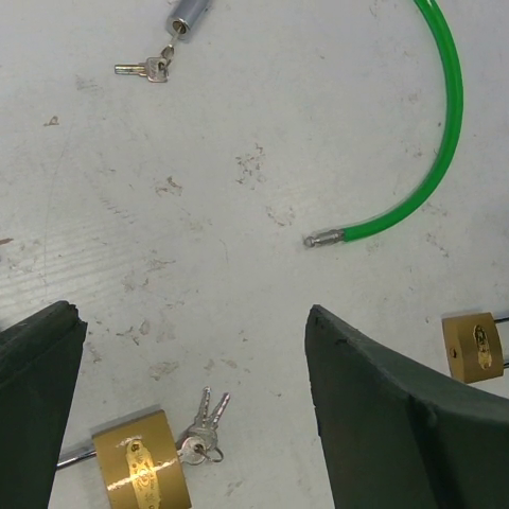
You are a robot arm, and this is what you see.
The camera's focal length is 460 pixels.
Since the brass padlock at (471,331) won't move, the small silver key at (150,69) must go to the right in the image to meet it.
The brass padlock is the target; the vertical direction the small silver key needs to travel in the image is down.
